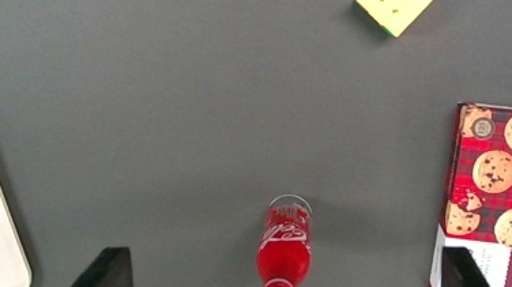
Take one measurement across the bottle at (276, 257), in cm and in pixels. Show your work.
Real size ≈ 5.0 cm
Edges: (256, 257), (309, 259)
Apparent size = √((309 - 256)² + (259 - 257)²) = 53 px
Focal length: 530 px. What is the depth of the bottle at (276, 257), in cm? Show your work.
Distance = focal length × real size / apparent size = 530 × 5.0 / 53 = 50.0 cm
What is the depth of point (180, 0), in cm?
58.0
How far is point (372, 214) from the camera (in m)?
0.610
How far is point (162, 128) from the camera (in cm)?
60.0
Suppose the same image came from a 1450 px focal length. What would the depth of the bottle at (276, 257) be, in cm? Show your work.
Distance = focal length × real size / apparent size = 1450 × 5.0 / 53 = 136.8 cm
